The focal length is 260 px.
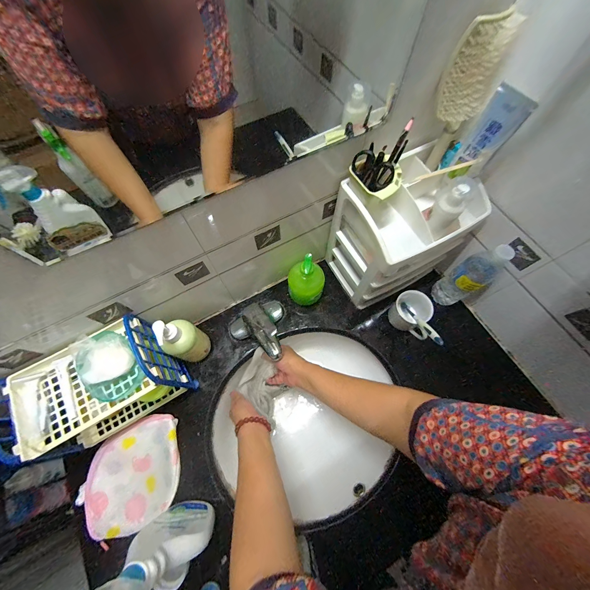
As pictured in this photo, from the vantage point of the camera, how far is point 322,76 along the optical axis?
0.729 m

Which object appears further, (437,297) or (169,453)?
(437,297)

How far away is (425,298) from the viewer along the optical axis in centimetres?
58.5

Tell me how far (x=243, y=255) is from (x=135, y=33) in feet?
1.512

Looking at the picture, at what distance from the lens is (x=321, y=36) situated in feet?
2.162

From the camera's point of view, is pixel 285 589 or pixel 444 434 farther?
pixel 444 434

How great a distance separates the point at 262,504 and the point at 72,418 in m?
0.332

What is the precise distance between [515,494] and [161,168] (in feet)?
3.230

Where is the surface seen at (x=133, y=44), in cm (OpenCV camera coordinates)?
(-31.5, -48.8, 51.4)

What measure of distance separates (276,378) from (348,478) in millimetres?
262

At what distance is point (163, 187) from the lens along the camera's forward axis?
81.8cm

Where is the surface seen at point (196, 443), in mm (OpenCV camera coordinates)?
(-204, 309, 547)

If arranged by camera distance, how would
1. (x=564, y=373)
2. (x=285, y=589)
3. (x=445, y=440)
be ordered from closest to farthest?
(x=285, y=589)
(x=445, y=440)
(x=564, y=373)

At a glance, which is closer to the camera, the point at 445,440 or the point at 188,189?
the point at 445,440

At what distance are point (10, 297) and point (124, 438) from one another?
1.101 ft

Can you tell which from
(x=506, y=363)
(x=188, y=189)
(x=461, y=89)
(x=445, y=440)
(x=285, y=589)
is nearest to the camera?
(x=285, y=589)

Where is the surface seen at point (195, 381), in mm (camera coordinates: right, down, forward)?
(-221, 192, 587)

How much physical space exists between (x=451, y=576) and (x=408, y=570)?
65mm

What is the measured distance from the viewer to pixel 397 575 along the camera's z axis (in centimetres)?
29.2

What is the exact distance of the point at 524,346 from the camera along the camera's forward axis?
563 millimetres

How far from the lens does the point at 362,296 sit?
596 mm

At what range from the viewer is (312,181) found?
622 mm

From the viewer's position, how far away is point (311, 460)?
61.0 centimetres
